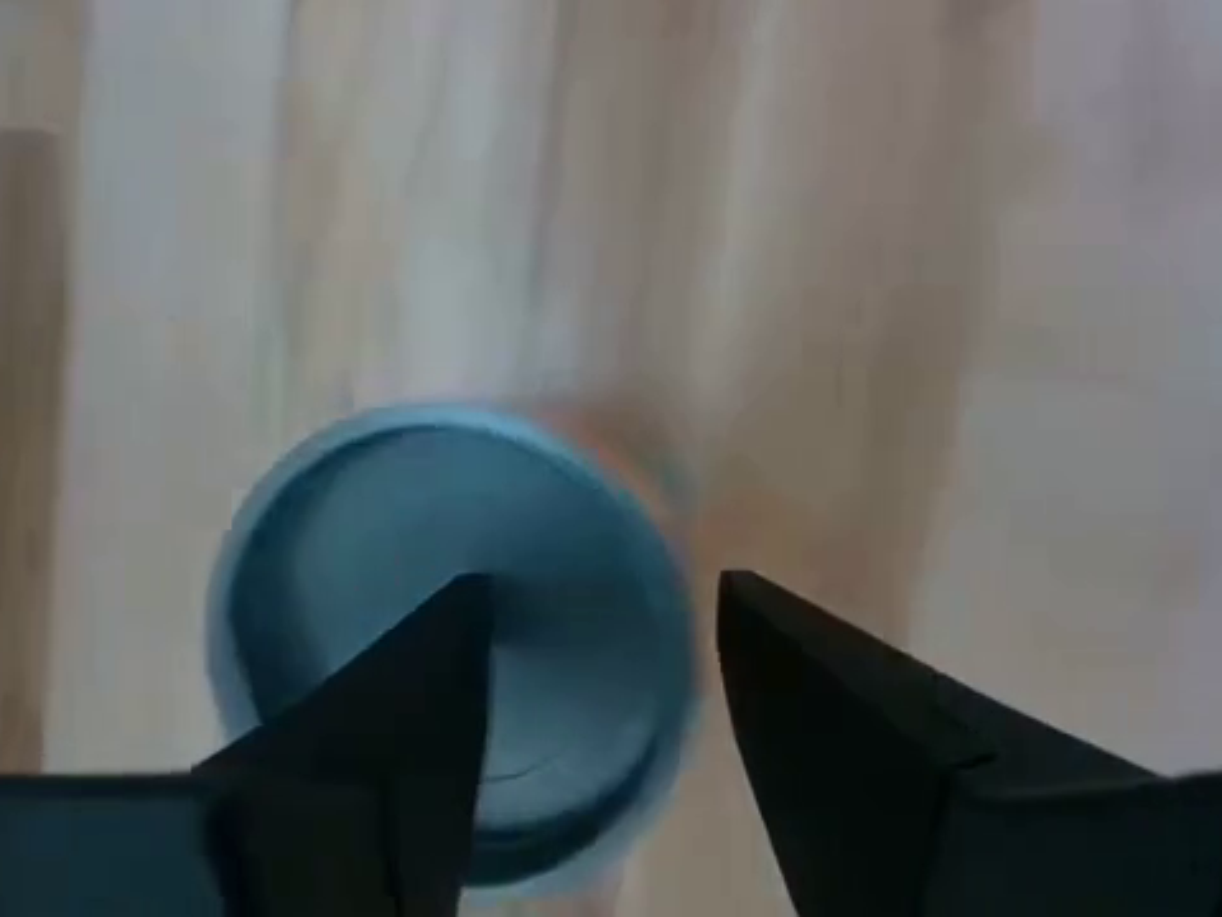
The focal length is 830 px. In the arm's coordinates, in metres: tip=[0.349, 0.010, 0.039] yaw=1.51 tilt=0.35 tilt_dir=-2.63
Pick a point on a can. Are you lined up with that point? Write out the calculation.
Can: pixel (428, 492)
Spot straight below the gripper: (602, 608)
Offset right in the image ≈ -0.024 m
Offset up in the image ≈ 0.016 m
Image right, in the arm's axes = (cos(yaw), sin(yaw)) = (cos(1.51), sin(1.51)) = (0.061, 0.998)
Image up, in the arm's axes = (-sin(yaw), cos(yaw)) = (-0.998, 0.061)
Move = offset right × image right + offset up × image up = -0.024 × (0.061, 0.998) + 0.016 × (-0.998, 0.061) = (-0.017, -0.023) m
Goal = tip + move = (0.349, 0.010) + (-0.017, -0.023) = (0.332, -0.013) m
Length of the move = √((-0.017)² + (-0.023)²) = 0.029 m
Lined up (within 0.02 m)? 0.029 ≥ 0.02, so no
